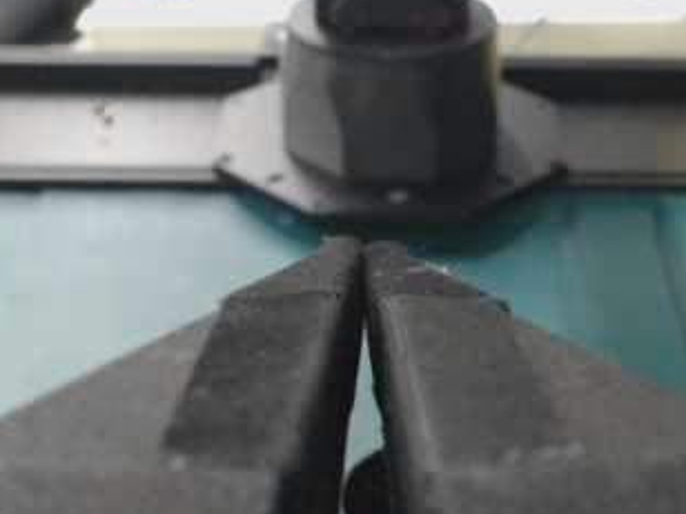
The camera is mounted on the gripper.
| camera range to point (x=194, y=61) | 0.799m |
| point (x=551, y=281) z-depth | 0.591m |
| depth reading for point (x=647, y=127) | 0.727m |
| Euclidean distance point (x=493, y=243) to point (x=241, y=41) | 0.395m |
